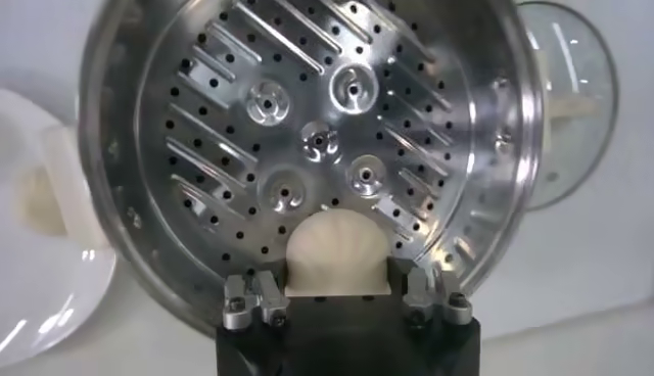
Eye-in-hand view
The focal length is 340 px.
How far away from the viewer does the tray at (307, 133) sit?
A. 28.0 cm B. 17.1 cm
A.
I'm trying to tell which is farther from the camera, the surface at (226, 254) or the surface at (51, 158).
A. the surface at (51, 158) B. the surface at (226, 254)
B.
Estimate depth: the surface at (213, 169).
A. 27.2 cm B. 45.4 cm
A.
From where this photo was taken, how far away is the surface at (188, 278)?
A. 160.4 cm B. 25.6 cm C. 87.0 cm D. 47.2 cm
B.
Looking at this photo, is the surface at (413, 332) farther from the camera than the surface at (237, 79)?
A. Yes B. No
B.
Let me know the depth of the surface at (8, 167).
A. 12.1 cm B. 21.1 cm C. 36.6 cm D. 7.0 cm
C.
